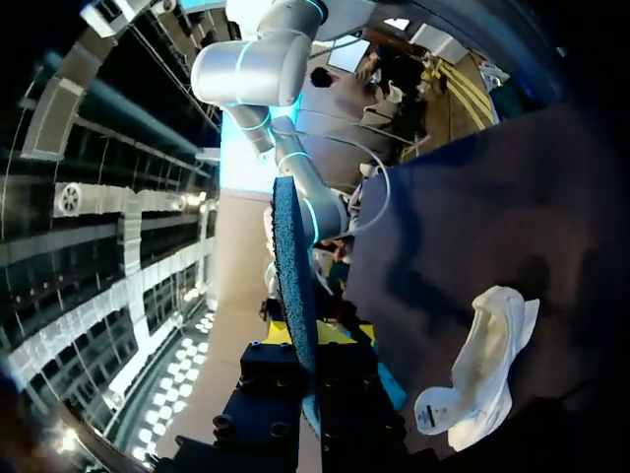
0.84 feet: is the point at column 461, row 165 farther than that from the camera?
Yes.
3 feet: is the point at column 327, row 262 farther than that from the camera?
Yes.
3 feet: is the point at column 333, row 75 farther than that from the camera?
Yes.
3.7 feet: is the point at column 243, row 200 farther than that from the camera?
Yes.
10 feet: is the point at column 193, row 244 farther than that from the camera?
Yes.
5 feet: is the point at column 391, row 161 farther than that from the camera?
Yes.
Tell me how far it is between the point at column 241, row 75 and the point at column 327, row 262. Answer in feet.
6.7 feet.
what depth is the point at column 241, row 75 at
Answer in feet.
0.7 feet.
